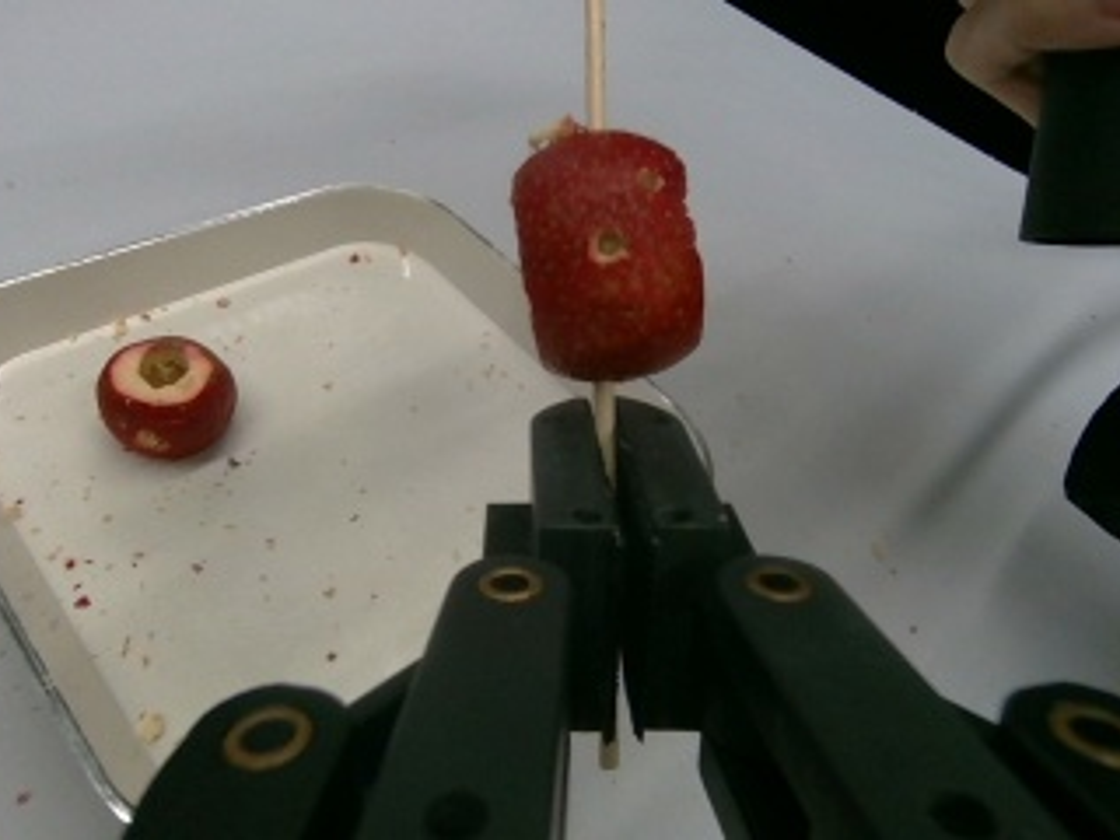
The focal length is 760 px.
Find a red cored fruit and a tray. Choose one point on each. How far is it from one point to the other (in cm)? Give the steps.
Red cored fruit: at (169, 390), depth ≈ 17.0 cm
Tray: at (236, 568), depth ≈ 16.5 cm
Difference across the image ≈ 4.2 cm
Depth difference = 17.0 - 16.5 = 0.5 cm
Distance = sqrt(difference across the image^2 + depth difference^2) = sqrt(4.2^2 + 0.5^2) = 4.2 cm
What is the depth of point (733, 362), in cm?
25.1
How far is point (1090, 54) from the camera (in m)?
0.135
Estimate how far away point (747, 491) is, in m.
0.215
